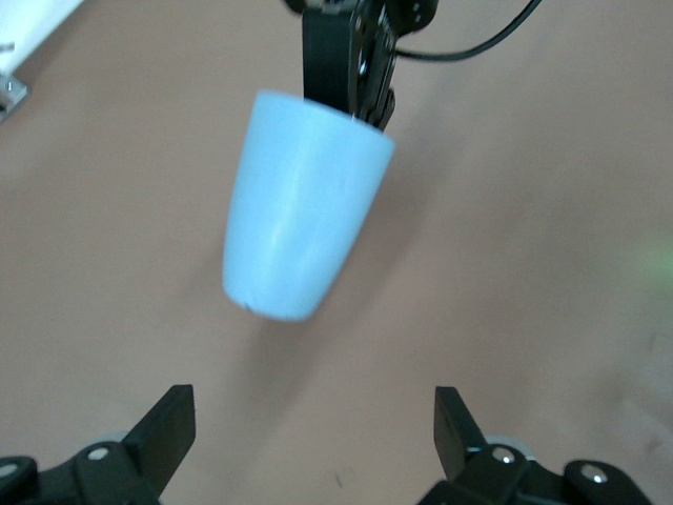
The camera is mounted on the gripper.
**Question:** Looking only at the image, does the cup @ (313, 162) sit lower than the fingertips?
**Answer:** no

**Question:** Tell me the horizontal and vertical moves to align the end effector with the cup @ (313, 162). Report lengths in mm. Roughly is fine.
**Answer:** left: 5 millimetres, up: 110 millimetres

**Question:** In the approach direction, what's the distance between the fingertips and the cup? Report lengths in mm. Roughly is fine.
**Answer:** 82 millimetres

